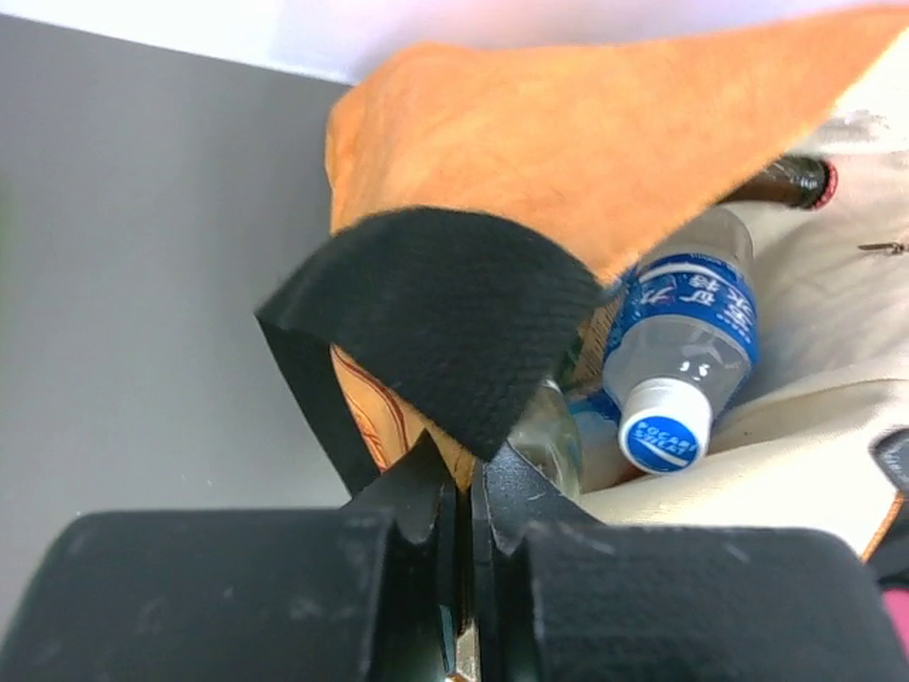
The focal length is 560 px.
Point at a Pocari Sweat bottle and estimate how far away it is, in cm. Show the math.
Pixel: (682, 341)
Opposite edges: (617, 316), (753, 366)
Apparent size = √((753 − 617)² + (366 − 316)²) = 145 px
Physical size ≈ 5.7 cm
Depth = focal length × physical size / apparent size = 560 × 5.7 / 145 = 22.0 cm
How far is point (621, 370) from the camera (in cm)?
22.2
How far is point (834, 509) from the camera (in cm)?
16.0
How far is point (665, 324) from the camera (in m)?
0.224
